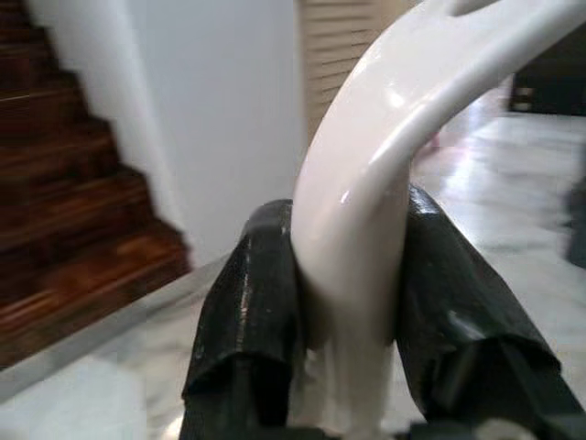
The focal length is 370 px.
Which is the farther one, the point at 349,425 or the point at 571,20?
the point at 349,425

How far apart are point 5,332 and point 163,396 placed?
42.1cm

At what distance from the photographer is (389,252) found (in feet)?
0.20

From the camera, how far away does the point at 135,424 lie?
89.4 cm

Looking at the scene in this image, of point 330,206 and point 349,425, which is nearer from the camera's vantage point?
point 330,206

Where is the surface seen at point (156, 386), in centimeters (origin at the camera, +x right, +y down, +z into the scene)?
(-36.3, 44.9, 95.9)

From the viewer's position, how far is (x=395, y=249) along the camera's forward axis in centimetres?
6.2

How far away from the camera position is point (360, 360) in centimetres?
7.5

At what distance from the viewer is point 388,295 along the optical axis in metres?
0.07

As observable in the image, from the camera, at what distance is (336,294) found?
2.54 inches

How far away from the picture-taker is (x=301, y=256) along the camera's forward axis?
65 mm

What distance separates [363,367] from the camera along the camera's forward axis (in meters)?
0.08

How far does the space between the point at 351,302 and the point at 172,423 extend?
1012 mm

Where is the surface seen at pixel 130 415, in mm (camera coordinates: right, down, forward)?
(-407, 498, 910)

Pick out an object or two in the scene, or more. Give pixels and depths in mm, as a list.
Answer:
- dustpan handle (366, 203): 56 mm

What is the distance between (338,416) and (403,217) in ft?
0.18
